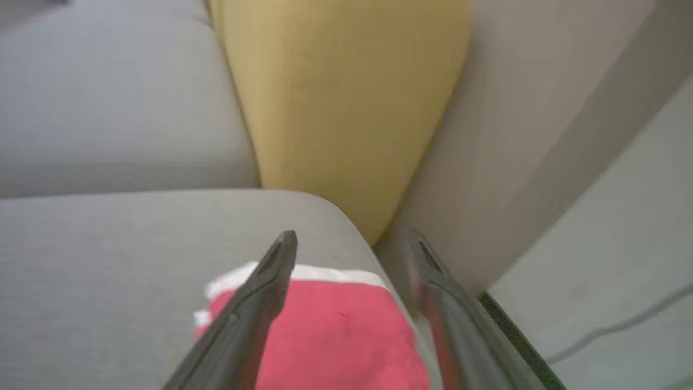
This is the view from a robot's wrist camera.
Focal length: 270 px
Give the depth of the spot at pixel (397, 34) relative to the camera. Measure in mm. Leave out the unit.
345
what depth is the yellow back cushion at (346, 98) at
Measure in mm. Leave out the unit.
377
If I'm looking through this camera, how far away is the spot at pixel (185, 279) in mm? Leave out the unit.
239
Distance of the spot at pixel (235, 329) from the lens in mm? Leave out the unit.
66
